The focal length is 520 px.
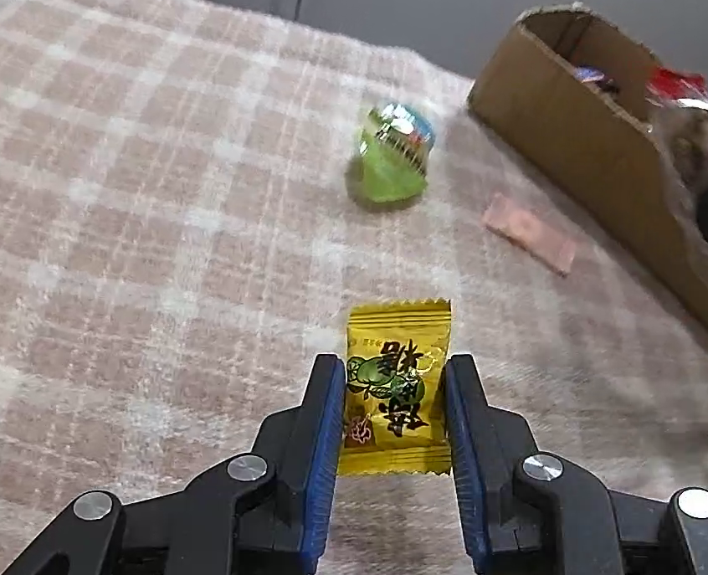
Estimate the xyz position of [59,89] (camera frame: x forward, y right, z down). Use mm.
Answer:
(189, -133, -83)

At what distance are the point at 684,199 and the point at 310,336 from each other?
12.4 centimetres

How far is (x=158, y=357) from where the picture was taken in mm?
146

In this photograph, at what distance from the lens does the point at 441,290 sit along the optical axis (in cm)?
20.0

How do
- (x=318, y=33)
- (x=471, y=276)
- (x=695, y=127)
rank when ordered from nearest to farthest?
1. (x=695, y=127)
2. (x=471, y=276)
3. (x=318, y=33)

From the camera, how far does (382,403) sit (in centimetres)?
11.6

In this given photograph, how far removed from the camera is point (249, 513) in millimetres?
78

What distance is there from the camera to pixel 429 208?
22.4 centimetres

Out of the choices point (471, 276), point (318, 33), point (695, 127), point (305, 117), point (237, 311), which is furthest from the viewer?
point (318, 33)

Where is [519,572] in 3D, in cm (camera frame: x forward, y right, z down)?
(7.0, 2.5, 4.6)

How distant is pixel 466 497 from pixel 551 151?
0.744 feet

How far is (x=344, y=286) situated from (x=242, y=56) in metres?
0.142

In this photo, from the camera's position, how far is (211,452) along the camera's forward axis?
5.34 inches

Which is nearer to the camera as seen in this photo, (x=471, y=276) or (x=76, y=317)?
(x=76, y=317)

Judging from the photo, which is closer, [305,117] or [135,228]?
[135,228]

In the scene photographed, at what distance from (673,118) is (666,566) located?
11.4 cm

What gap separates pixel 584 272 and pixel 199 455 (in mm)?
194

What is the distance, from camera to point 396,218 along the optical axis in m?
0.214

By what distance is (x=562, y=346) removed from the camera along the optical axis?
203 millimetres

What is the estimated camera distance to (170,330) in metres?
0.152

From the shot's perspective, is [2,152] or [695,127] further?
[2,152]

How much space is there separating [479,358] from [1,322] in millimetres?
165

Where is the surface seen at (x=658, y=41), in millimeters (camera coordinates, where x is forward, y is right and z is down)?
(618, 461, -368)
